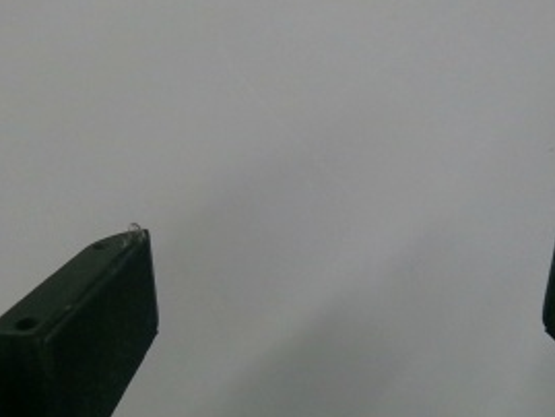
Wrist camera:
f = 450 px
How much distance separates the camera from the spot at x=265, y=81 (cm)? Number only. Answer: 21.9
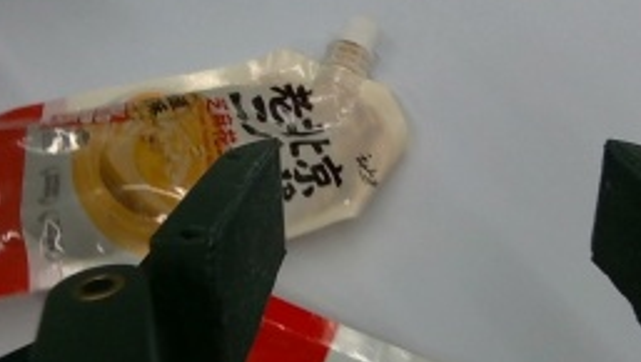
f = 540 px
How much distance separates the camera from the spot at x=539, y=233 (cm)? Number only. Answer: 21.1
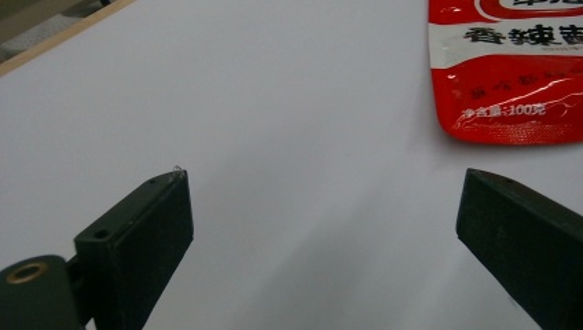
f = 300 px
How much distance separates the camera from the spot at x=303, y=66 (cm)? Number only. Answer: 23.1
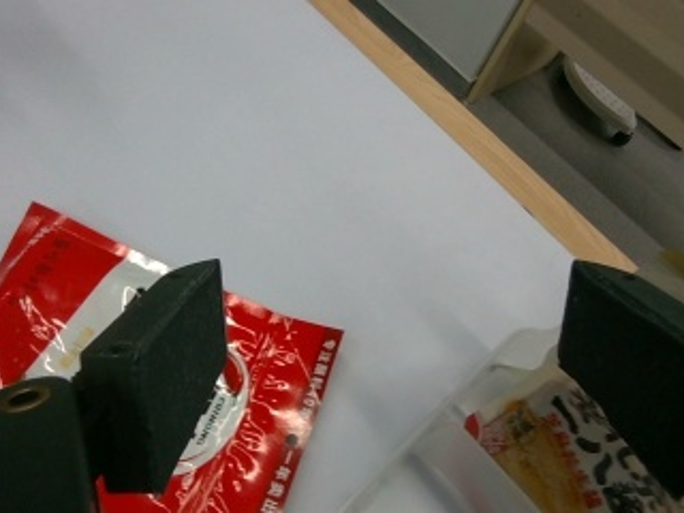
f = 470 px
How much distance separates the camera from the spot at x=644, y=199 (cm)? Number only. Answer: 157.3
